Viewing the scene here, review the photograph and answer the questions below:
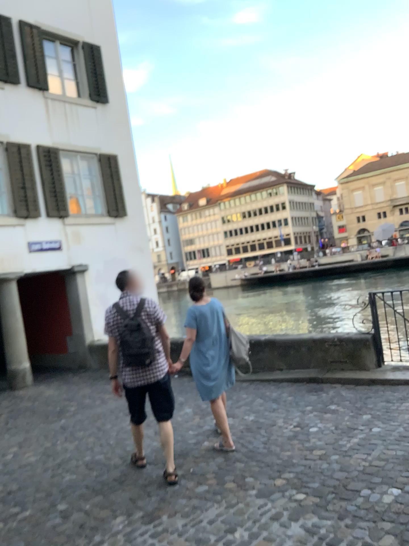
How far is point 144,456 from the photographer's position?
420cm

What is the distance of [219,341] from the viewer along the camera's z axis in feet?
13.9

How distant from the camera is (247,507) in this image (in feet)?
9.93

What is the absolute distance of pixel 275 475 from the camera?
11.3 ft

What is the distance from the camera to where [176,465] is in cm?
393

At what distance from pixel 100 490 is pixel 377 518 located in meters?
2.05

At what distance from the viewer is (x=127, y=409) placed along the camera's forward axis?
3900 mm

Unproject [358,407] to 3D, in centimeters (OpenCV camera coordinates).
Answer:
(166, 150, 495)

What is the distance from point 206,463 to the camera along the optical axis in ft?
12.8

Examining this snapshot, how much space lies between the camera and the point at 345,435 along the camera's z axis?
4129 mm

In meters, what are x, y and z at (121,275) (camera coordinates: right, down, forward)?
(-0.68, 0.07, 3.81)

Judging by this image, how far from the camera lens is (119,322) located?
368cm

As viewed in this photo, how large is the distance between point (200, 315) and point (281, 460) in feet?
4.54

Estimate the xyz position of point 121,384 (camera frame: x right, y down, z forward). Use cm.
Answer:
(-66, 95, 373)

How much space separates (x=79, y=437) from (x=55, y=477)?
3.37 ft
